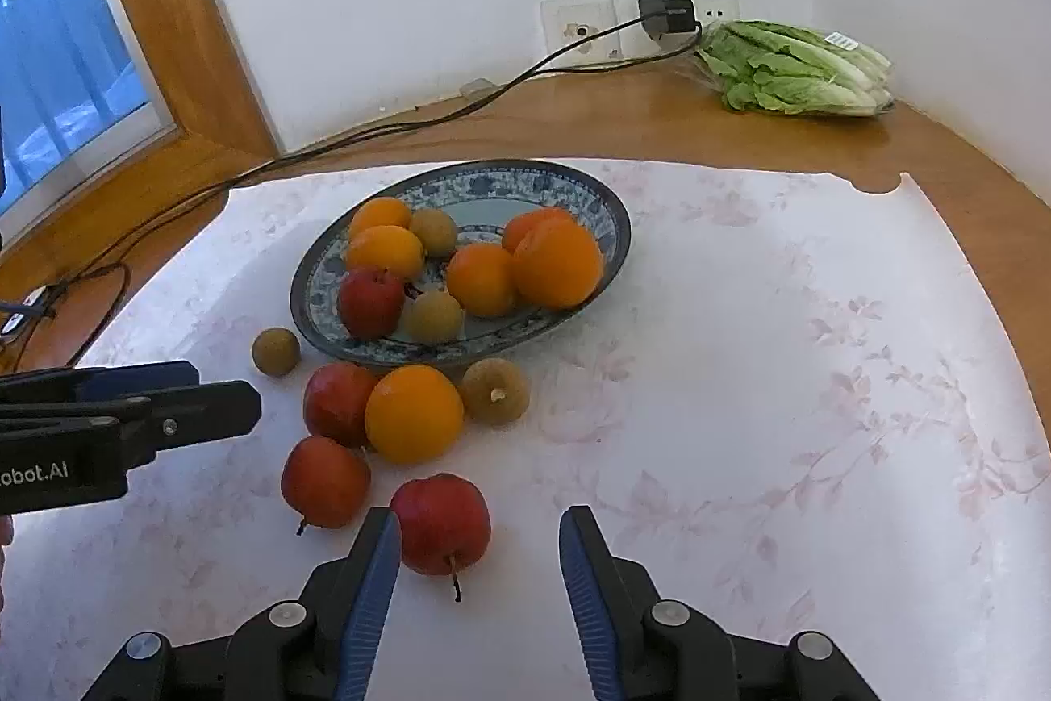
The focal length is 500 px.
### To correct an aim that landed on the small brown fruit at (x=497, y=391) when the plugged-in charger was the target, which way in the image should it move, left or right? Return JSON.
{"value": "right"}

### If the red apple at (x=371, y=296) and the plugged-in charger were packed into a tray keeping their left-to-right order from the photo, which end would the red apple go in, right or left? Return JSON.
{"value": "left"}

### Pushing a blind up over this picture from the bottom, which disappears first: the plugged-in charger or the red apple? Return JSON.
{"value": "the red apple"}

### Reading the picture upward from its lower edge, which comes last, the small brown fruit at (x=497, y=391) or the plugged-in charger? Return JSON.
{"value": "the plugged-in charger"}

